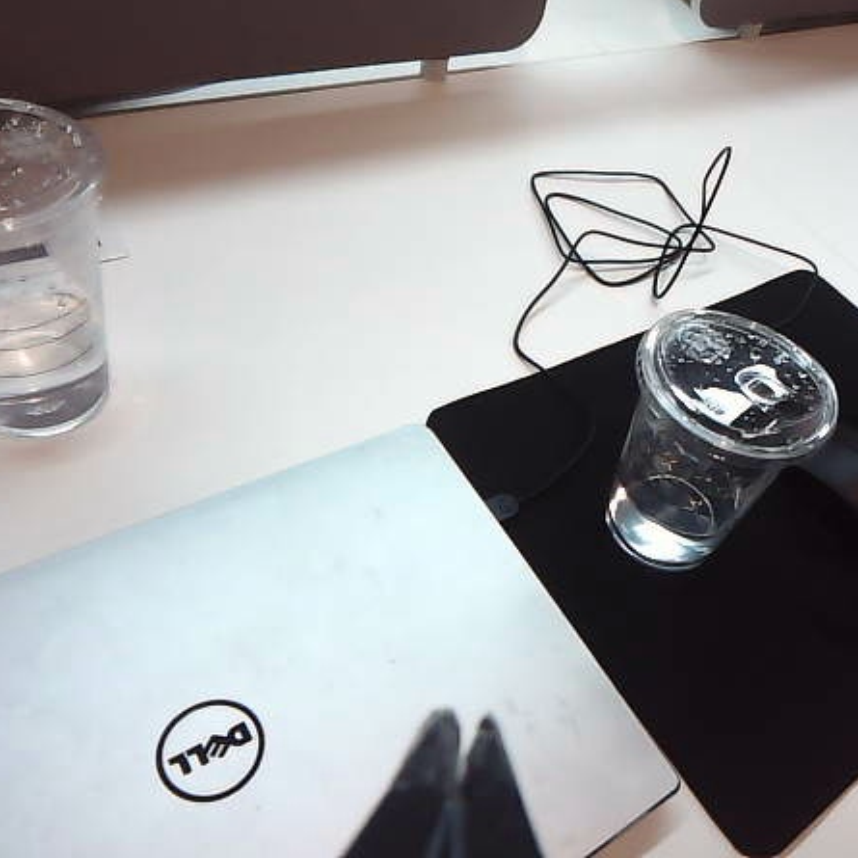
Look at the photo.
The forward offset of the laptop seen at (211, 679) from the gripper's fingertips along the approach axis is 19.9 centimetres.
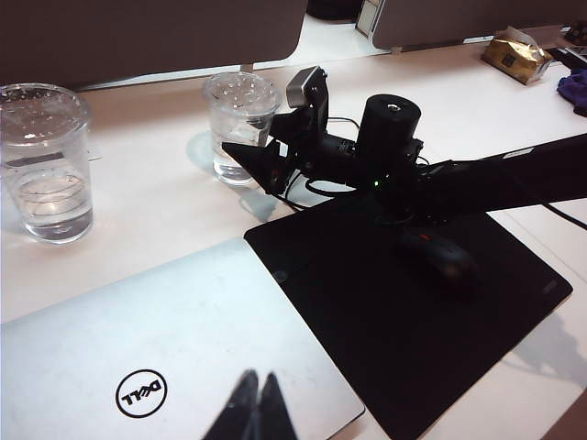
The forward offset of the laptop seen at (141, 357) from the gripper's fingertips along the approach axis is 19.8 centimetres.
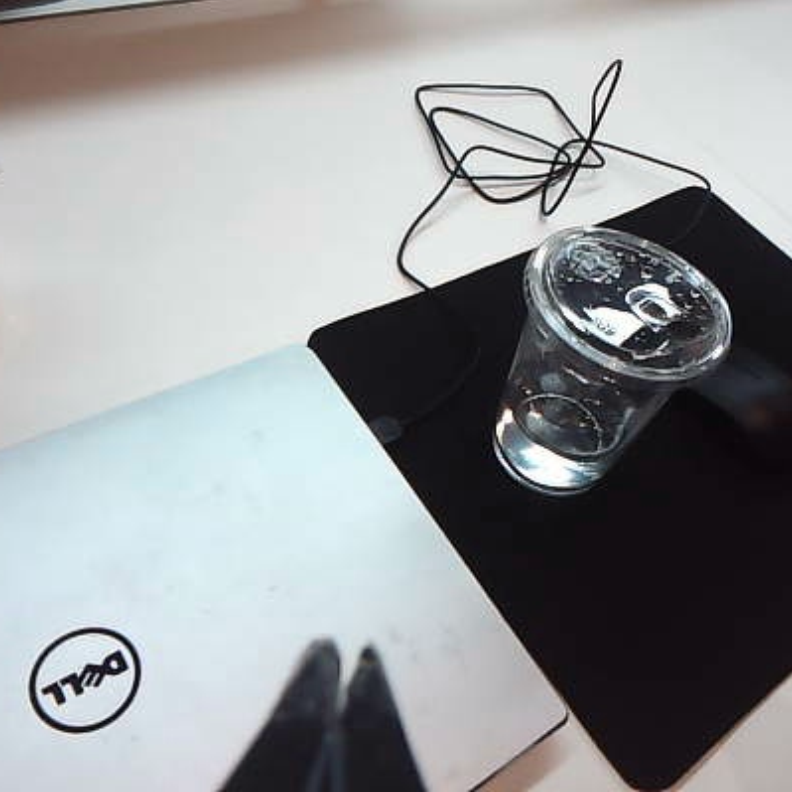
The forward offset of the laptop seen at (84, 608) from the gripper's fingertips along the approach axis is 19.9 centimetres.
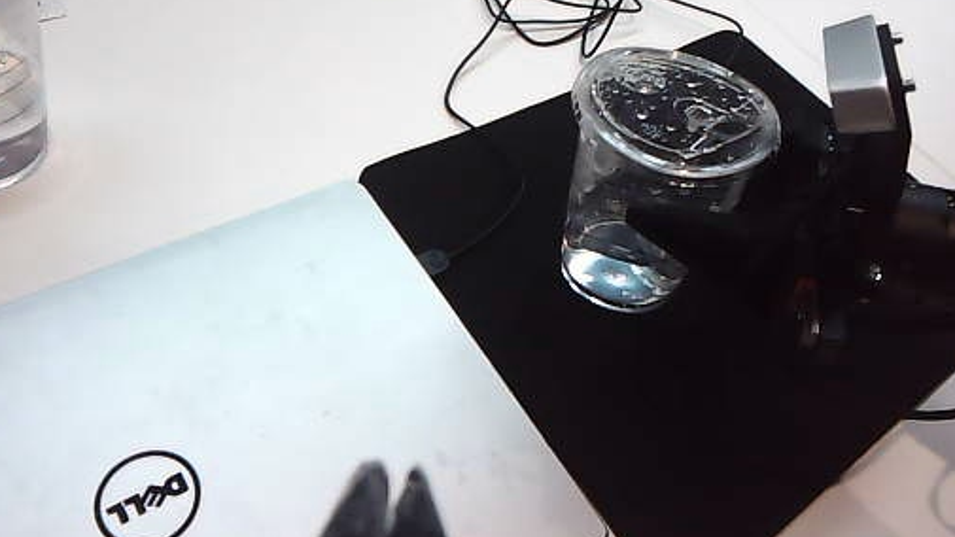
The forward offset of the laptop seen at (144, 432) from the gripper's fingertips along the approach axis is 19.9 centimetres.
